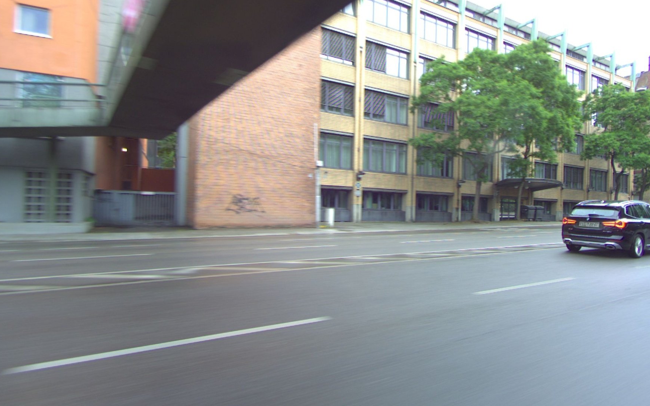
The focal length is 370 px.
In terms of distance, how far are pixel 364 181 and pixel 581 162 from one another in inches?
1349

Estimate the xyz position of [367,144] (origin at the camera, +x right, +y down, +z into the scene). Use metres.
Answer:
(3.68, -4.86, 31.29)

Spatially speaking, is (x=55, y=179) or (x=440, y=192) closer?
(x=55, y=179)

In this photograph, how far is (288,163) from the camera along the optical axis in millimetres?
22365

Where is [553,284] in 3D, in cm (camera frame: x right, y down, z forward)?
(411, 142, 659)

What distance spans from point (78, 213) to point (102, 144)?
6.71 meters

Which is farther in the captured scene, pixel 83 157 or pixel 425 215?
pixel 425 215

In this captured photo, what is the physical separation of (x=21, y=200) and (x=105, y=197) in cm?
419

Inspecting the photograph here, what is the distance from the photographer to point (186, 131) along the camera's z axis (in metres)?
22.5

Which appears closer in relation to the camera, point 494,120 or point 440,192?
point 494,120

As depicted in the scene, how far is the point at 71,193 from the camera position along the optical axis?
1803cm

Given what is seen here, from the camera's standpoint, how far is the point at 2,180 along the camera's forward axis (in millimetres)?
16922

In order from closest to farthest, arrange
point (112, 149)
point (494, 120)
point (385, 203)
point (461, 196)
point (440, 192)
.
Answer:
point (494, 120)
point (112, 149)
point (385, 203)
point (440, 192)
point (461, 196)

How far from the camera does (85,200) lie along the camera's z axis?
1967 centimetres

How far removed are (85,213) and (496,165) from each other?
121 feet

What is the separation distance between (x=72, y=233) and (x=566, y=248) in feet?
62.5

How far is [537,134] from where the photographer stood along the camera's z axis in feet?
92.0

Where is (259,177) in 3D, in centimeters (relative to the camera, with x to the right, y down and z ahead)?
(-384, -143, 2147)

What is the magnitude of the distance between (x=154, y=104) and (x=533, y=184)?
40.7m

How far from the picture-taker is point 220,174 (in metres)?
20.4

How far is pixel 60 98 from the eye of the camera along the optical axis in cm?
1719

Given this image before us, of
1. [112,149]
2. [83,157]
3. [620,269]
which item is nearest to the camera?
[620,269]

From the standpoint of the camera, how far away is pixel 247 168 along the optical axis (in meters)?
21.1
